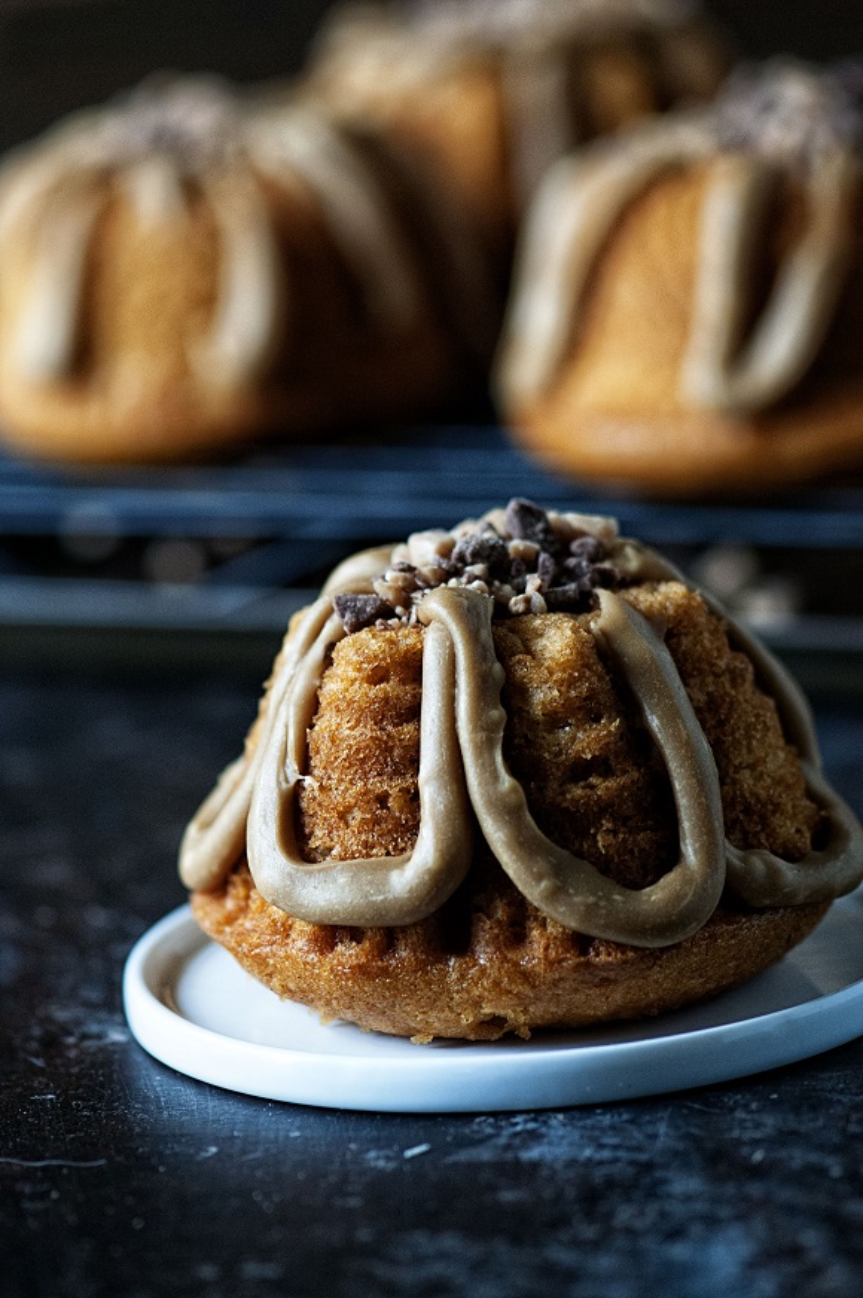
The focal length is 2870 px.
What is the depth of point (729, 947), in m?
0.41
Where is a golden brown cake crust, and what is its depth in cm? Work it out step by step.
Pixel: (567, 802)
Edge pixels: (219, 940), (790, 748)
Size in pixels = sqrt((790 - 219)**2 + (940 - 748)**2) = 602 px
Real size ~ 8.7 cm
Distance from the camera = focal length * real size / size in pixels = 2870 * 8.7 / 602 = 41.5 cm
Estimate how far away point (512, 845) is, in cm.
40.1
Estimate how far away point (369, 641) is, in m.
0.42
